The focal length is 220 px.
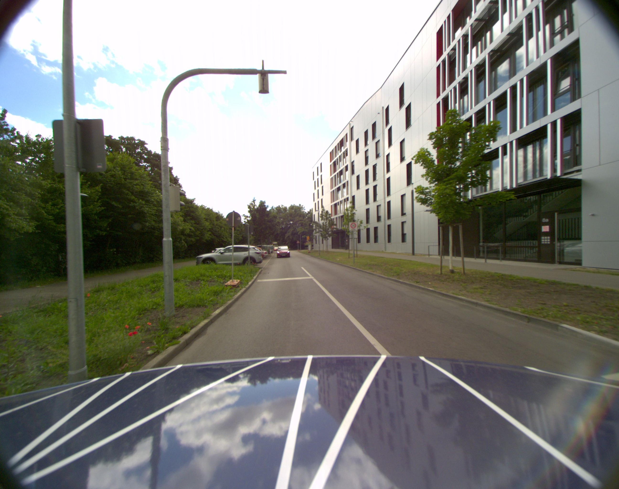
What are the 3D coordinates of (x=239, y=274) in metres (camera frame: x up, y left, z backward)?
(-1.52, 3.97, -12.09)

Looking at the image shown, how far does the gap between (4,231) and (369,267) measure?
14.8 metres

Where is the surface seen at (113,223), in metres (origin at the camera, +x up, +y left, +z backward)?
(1.56, 13.00, -14.33)

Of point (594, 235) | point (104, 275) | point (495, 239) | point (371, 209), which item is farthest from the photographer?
point (371, 209)

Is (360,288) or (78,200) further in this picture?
(78,200)

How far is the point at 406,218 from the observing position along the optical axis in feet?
71.8

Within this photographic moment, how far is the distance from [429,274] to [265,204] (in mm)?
29714

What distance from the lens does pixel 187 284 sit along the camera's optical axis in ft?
30.7

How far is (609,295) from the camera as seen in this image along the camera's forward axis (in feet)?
16.3

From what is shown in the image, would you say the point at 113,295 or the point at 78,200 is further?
the point at 78,200

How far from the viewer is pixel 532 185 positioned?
10.7 metres

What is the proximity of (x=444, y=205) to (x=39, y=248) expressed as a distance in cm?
1669

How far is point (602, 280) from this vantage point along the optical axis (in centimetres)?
662

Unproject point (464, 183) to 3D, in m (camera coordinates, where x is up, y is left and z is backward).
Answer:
(2.29, -5.56, -7.84)

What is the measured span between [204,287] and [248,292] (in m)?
1.78

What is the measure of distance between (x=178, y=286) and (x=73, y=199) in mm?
7787

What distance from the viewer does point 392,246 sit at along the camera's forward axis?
1003 inches

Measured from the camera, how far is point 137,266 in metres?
16.9

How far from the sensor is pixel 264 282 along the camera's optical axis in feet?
34.3

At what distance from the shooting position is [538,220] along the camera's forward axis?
33.3 ft

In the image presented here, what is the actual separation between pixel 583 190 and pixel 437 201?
240 inches

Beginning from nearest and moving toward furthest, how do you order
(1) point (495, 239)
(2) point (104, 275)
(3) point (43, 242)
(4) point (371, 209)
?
(3) point (43, 242) < (2) point (104, 275) < (1) point (495, 239) < (4) point (371, 209)
